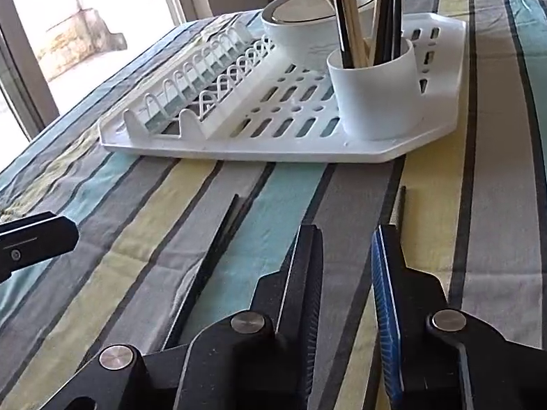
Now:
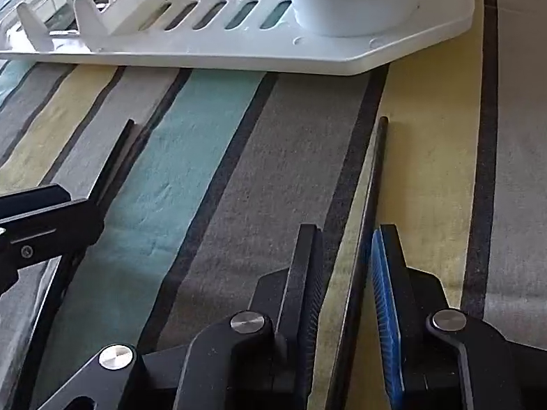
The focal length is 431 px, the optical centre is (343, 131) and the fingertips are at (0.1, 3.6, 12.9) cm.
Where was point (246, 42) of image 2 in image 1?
[312, 146]
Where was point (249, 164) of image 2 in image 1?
[321, 220]
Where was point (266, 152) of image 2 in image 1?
[332, 210]
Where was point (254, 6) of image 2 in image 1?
[314, 122]
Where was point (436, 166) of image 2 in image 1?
[435, 213]
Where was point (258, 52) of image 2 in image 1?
[321, 151]
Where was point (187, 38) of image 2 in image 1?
[269, 143]
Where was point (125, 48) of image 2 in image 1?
[221, 148]
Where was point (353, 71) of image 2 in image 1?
[383, 160]
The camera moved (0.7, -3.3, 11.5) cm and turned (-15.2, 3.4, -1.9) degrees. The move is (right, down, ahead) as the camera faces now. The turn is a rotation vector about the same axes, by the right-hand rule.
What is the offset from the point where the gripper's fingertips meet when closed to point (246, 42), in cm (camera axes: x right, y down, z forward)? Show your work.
In image 1: (312, 146)
Lens distortion: too large to triangulate
Depth ≈ 21.0 cm
Right of the camera ≈ -4.9 cm
Down from the camera ≈ -4.4 cm
Offset = (right, down, depth) − fingertips = (-4.9, -4.4, 21.0) − (0.1, 3.6, 12.9) = (-5.0, -8.0, 8.1) cm
Between the fingers? no
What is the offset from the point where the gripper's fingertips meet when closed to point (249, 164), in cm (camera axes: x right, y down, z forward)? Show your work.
In image 1: (321, 220)
Lens distortion: small
With the camera's turn undone = (321, 220) rotated by (15.2, -3.4, 1.9) degrees = (295, 103)
Shift in y = 103 − 164 = -61 px
Pixels from centre = 103 − 131 = -28 px
Depth = (focal length × move down − pixels from centre × move ahead) / shift = (431 × (-3.3) − (-28) × 11.5) / (-61) = (-1422.3 − (-322)) / (-61) = -1100.3 / (-61) = 18.0 cm
Right of the camera = (x − centre x) × depth / focal length = (249 − 343) × 18.0 / 431 = -3.9 cm
Down from the camera = (y − centre y) × depth / focal length = (164 − 131) × 18.0 / 431 = 1.4 cm
Offset = (right, down, depth) − fingertips = (-3.9, 1.4, 18.0) − (0.1, 3.6, 12.9) = (-4.0, -2.2, 5.1) cm
Between the fingers? no
